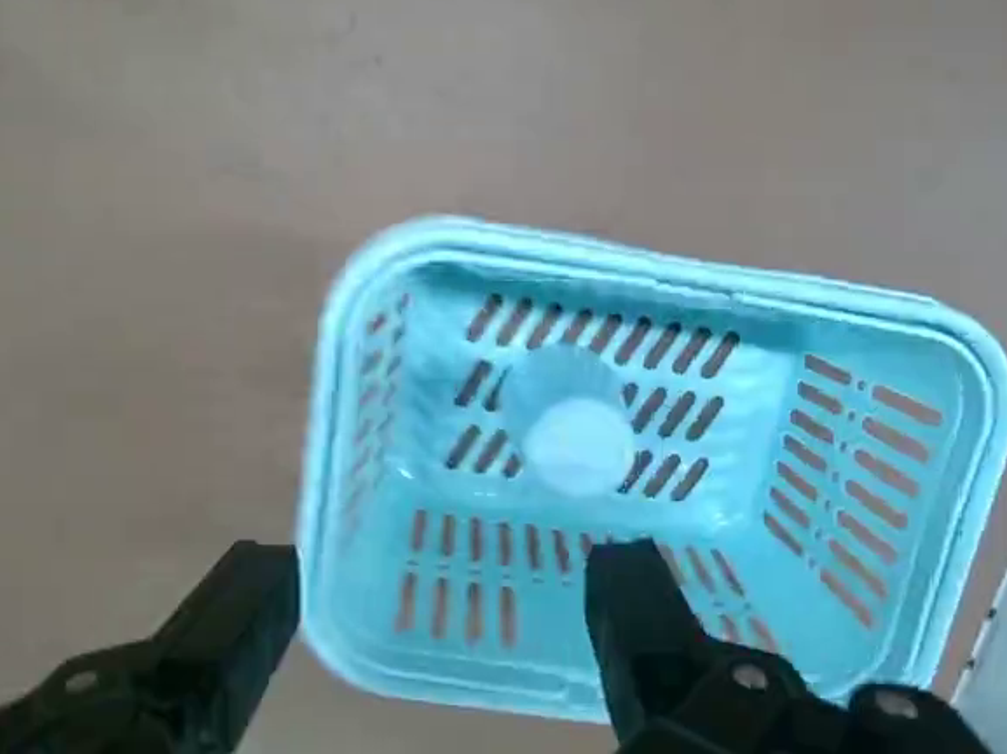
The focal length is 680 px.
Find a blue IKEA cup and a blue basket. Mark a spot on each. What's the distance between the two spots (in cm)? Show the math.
Blue IKEA cup: pixel (576, 433), depth ≈ 33.0 cm
Blue basket: pixel (660, 278), depth ≈ 25.3 cm
Offset in the image plane ≈ 7.2 cm
Depth offset = 33.0 − 25.3 = 7.7 cm
Distance = √(offset in the image plane² + depth offset²) = √(7.2² + 7.7²) = 10.5 cm
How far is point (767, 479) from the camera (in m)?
0.423
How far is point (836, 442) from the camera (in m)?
0.356
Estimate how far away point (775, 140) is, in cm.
38.9
